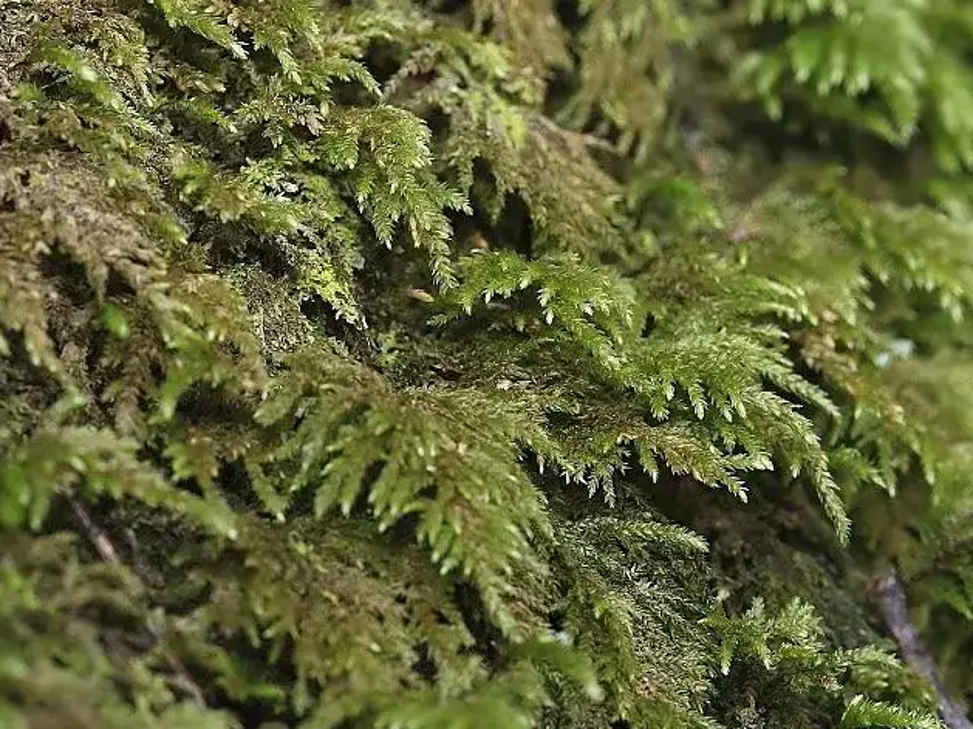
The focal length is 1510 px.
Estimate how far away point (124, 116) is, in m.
0.19
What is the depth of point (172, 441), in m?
0.18
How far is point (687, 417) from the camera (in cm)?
19.7
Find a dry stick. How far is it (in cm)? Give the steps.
Pixel: (149, 622)
Edges: (70, 496), (203, 706)
Size in the image = √((203 - 70)² + (706 - 496)²) = 249 px
True size ≈ 2.8 cm
Distance = focal length × true size / size in the image = 1510 × 2.8 / 249 = 17.0 cm
